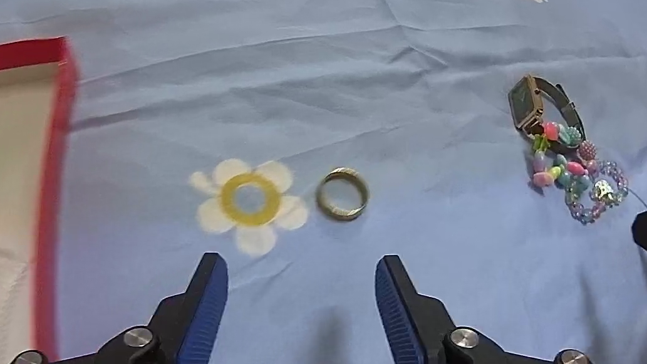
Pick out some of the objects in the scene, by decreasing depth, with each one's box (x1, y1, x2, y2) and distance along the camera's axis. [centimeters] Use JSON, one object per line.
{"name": "wristwatch", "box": [509, 74, 586, 150], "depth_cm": 21.4}
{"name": "colorful beaded bracelet", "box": [566, 161, 629, 225], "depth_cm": 20.4}
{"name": "gold ring", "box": [316, 167, 370, 221], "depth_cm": 18.1}

